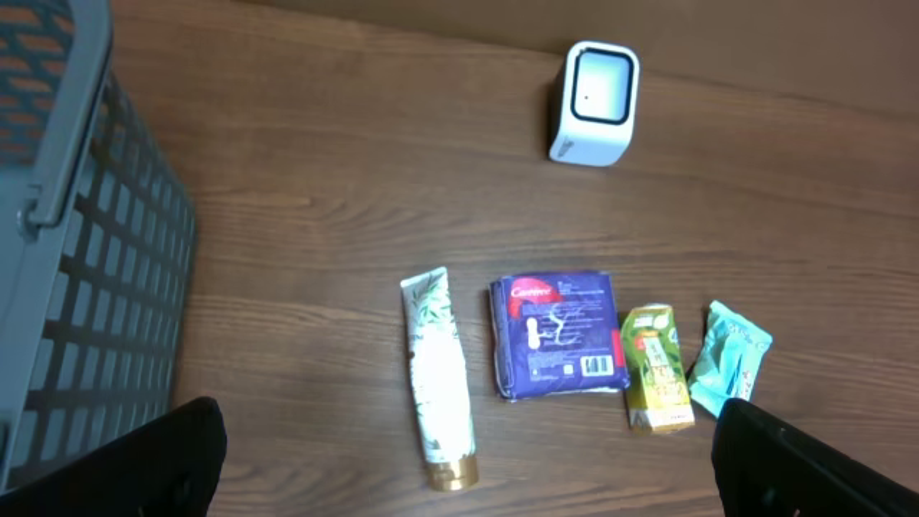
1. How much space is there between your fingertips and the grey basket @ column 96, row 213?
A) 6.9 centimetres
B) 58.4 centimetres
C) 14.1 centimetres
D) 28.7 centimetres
D
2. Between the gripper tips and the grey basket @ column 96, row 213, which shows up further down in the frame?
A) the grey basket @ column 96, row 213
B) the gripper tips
B
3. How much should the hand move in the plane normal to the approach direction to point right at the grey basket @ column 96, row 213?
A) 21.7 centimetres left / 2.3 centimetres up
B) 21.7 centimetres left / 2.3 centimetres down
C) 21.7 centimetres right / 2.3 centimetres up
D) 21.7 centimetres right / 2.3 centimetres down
B
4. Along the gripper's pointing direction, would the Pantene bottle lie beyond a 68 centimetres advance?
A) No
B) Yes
A
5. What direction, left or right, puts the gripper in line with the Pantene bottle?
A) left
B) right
A
